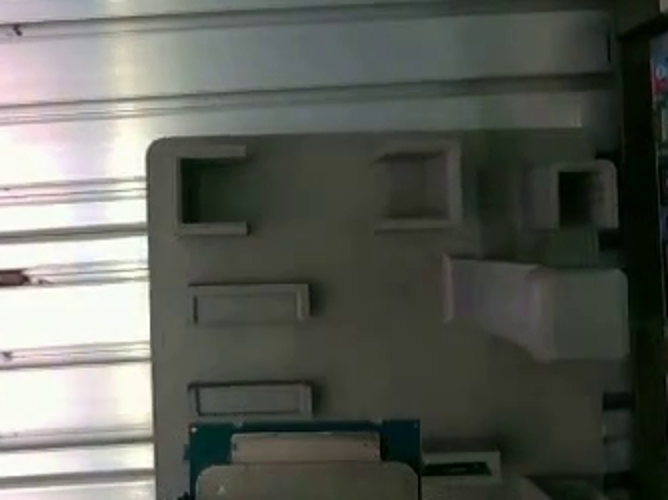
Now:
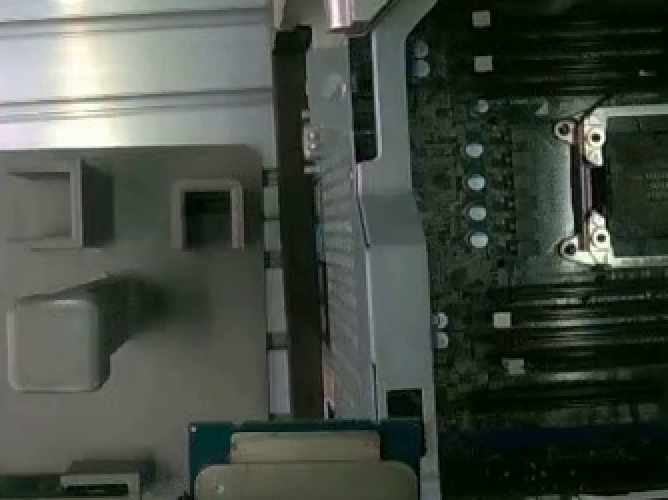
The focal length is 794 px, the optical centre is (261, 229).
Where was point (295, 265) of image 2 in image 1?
[630, 247]
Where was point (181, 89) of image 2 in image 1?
[508, 70]
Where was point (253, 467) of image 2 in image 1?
moved
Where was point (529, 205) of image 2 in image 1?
out of view
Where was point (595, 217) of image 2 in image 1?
out of view
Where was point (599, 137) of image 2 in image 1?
out of view
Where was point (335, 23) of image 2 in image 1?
out of view
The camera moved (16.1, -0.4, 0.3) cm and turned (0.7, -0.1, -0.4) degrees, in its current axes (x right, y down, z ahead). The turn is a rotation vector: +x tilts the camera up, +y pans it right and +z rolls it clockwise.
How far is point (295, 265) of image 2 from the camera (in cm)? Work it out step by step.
Same point in image 1: (630, 247)
Lens distortion: small
With the camera's turn undone = (630, 247) rotated by (-0.7, 0.1, 0.4) degrees = (632, 259)
Parallax in x = 632 − 295 = 337 px
Pixels from centre = 632 − 261 = 371 px
Depth = (focal length × move right − pixels from centre × move ahead) ÷ parallax = (794 × 16.1 − 371 × 0.3) ÷ 337 = (12783.4 − 111.3) ÷ 337 = 12672.1 ÷ 337 = 37.6 cm
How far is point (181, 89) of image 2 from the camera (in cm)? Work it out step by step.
Same point in image 1: (508, 70)
Lens distortion: small
With the camera's turn undone = (508, 70) rotated by (-0.7, 0.1, 0.4) degrees = (510, 82)
Parallax in x = 510 − 181 = 329 px
Pixels from centre = 510 − 261 = 249 px
Depth = (focal length × move right − pixels from centre × move ahead) ÷ parallax = (794 × 16.1 − 249 × 0.3) ÷ 329 = (12783.4 − 74.7) ÷ 329 = 12708.7 ÷ 329 = 38.6 cm
